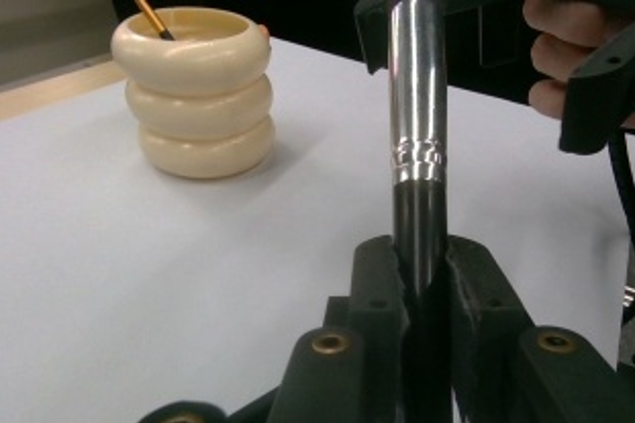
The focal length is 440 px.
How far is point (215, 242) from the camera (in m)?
0.286
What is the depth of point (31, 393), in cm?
20.0
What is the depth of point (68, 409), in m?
0.195
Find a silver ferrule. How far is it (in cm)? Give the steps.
Location: (415, 50)
Endpoints: (391, 92), (447, 90)
Size in pixels = sqrt((447 - 391)^2 + (92 - 90)^2) = 56 px
Physical size: about 1.1 cm
Depth = focal length * physical size / size in pixels = 440 * 1.1 / 56 = 8.6 cm
